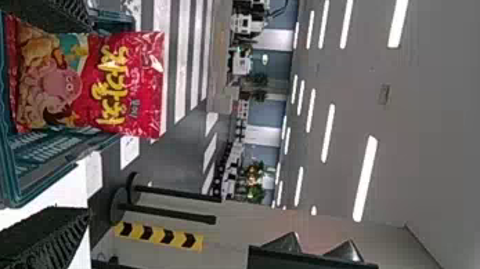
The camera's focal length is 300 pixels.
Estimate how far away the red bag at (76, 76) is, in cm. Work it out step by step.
True span: about 22.8 cm
Opposite edges: (10, 74), (162, 80)
Span in the image = sqrt((162 - 10)^2 + (80 - 74)^2) = 152 px
Distance = focal length * true span / span in the image = 300 * 22.8 / 152 = 45.0 cm
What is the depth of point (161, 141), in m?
3.73
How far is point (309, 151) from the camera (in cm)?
803.8
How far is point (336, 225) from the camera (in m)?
2.90
